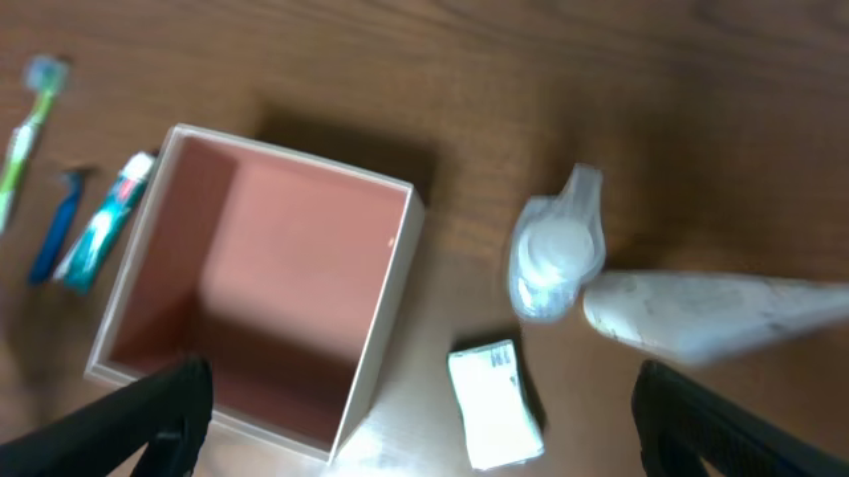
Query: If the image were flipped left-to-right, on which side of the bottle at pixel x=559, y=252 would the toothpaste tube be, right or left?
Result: Right.
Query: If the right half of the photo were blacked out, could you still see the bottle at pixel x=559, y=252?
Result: No.
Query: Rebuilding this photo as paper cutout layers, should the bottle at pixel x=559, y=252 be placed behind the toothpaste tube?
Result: No.
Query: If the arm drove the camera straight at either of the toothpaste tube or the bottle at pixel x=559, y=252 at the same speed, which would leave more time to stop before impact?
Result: The toothpaste tube.
